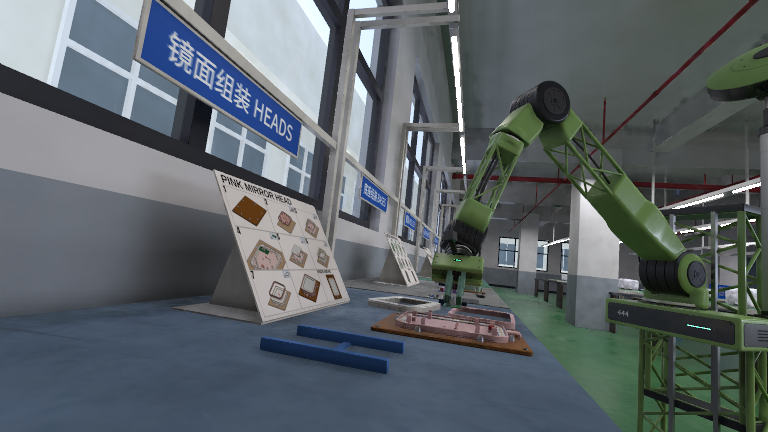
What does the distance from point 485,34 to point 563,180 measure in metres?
4.536

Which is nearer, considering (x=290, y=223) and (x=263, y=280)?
(x=263, y=280)

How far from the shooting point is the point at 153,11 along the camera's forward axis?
641mm

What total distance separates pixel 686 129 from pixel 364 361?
755.3 cm

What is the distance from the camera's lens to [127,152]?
2.152ft

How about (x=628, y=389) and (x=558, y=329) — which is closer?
(x=628, y=389)

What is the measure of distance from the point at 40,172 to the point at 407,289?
133.6 cm

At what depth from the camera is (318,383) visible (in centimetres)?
36.3

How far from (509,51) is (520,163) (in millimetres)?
3146

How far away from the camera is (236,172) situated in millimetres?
1057

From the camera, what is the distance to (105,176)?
0.621 m

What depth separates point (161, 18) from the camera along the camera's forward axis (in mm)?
658

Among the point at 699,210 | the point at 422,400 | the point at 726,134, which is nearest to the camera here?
the point at 422,400

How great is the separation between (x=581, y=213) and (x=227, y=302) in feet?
25.225

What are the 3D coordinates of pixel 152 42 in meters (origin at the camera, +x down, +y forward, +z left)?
(-0.316, 0.644, 0.421)

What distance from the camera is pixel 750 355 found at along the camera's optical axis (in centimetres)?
100.3

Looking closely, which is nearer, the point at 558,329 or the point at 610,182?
the point at 610,182

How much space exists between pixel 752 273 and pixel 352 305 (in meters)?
24.028

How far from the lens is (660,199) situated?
11.191 meters

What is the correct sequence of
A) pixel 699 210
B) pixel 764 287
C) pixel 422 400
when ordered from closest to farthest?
1. pixel 422 400
2. pixel 764 287
3. pixel 699 210

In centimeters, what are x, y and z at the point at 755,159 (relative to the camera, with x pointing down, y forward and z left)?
(-104.3, 653.3, -685.8)

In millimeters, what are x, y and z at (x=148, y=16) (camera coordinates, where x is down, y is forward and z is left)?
(-357, 633, 421)

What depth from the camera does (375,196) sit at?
2128mm
